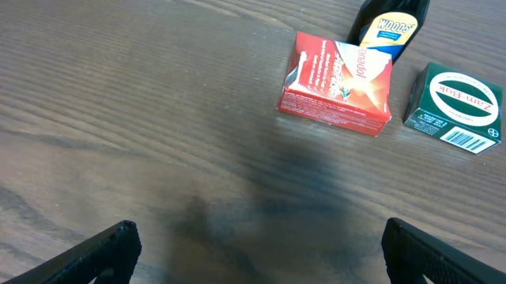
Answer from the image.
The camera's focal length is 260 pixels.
Prompt: Horizontally in the frame, is the hand to the right or left of the dark green Zam-Buk box at <454, 109>? Answer in JSON.
Response: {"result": "left"}

Prompt: Is it at most 0.064 metres in a straight line from the gripper's fingertips to the red box at <336, 86>? Answer in JSON.
Response: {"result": false}

Prompt: Relative to where the dark green Zam-Buk box at <454, 109> is in the frame, is the dark bottle up or down? Answer in JSON.
Response: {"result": "up"}

Prompt: Relative to the gripper, is the dark bottle on the right or the left in this photo? Answer in JSON.
Response: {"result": "right"}

